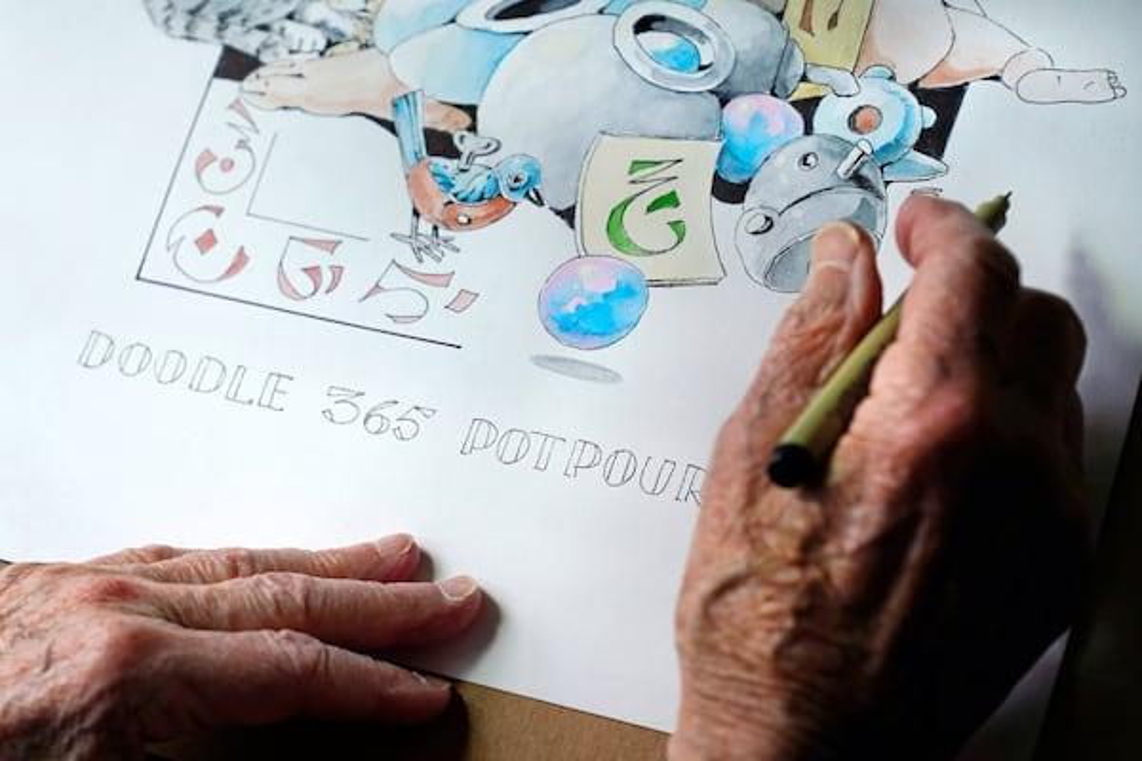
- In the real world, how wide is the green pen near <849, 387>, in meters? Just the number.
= 0.012
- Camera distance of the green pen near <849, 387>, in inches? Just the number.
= 23.0
